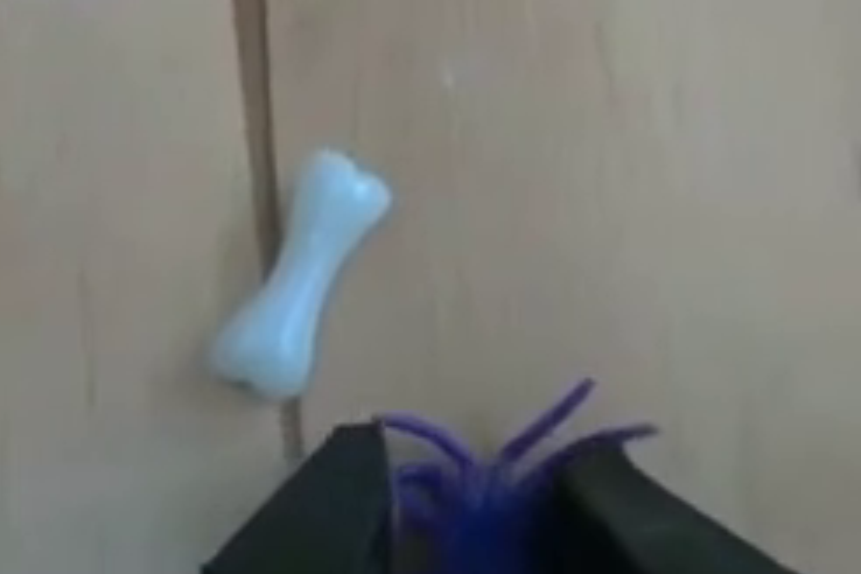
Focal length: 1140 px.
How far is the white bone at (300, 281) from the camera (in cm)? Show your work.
Physical size ≈ 2.3 cm
Edge pixels: (248, 387), (359, 164)
Apparent size = √((359 - 248)² + (387 - 164)²) = 249 px
Depth = focal length · physical size / apparent size = 1140 · 2.3 / 249 = 10.5 cm
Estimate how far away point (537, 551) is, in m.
0.101
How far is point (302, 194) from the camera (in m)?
0.106
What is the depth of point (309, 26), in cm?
11.2
